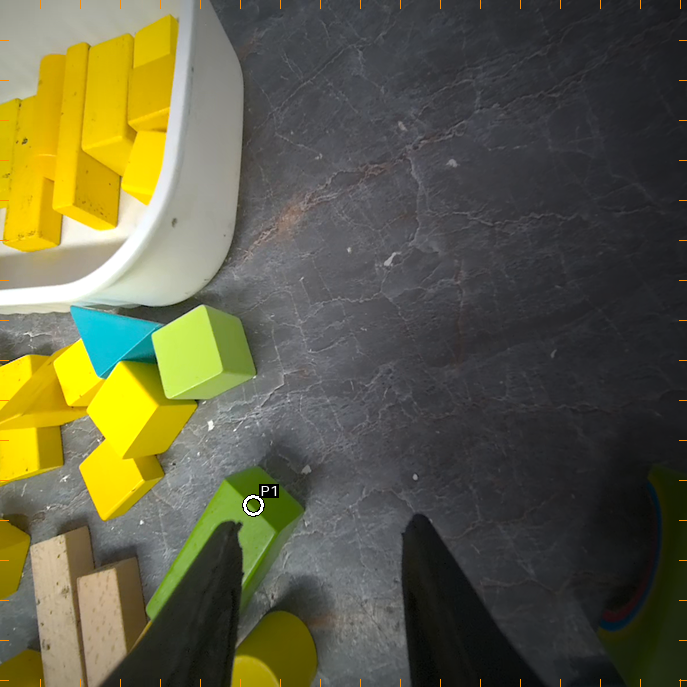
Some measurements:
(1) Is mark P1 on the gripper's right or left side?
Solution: I'm going with left.
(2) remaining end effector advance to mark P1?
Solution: Something like 43 millimetres.
